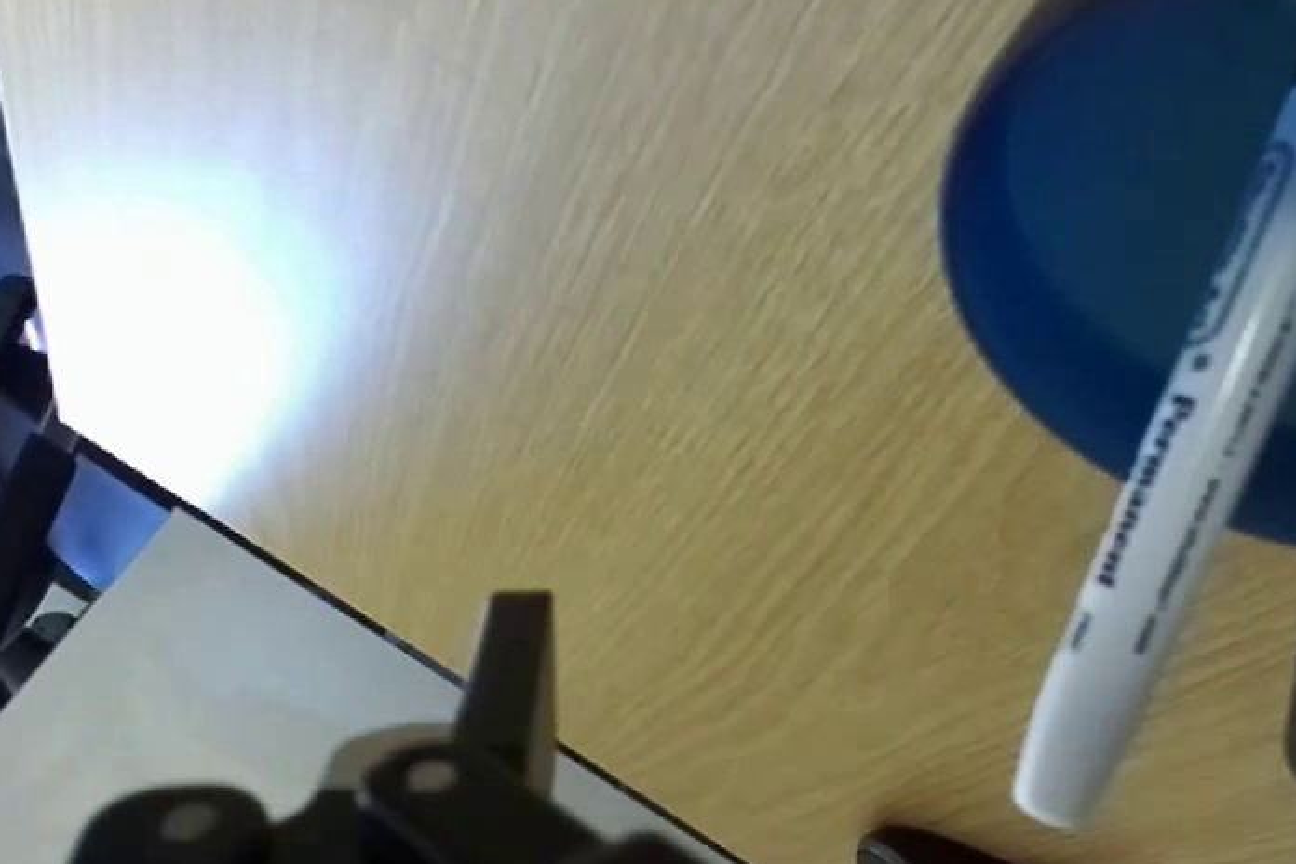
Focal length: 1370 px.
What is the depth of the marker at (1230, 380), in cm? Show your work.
Actual span ≈ 1.1 cm
Endpoints: (1178, 357), (1280, 402)
Span in pixels = sqrt((1280 - 1178)^2 + (402 - 357)^2) = 111 px
Depth = focal length * actual span / span in pixels = 1370 * 1.1 / 111 = 13.6 cm
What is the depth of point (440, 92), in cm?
28.3
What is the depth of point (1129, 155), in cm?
15.7
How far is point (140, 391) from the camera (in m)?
0.489
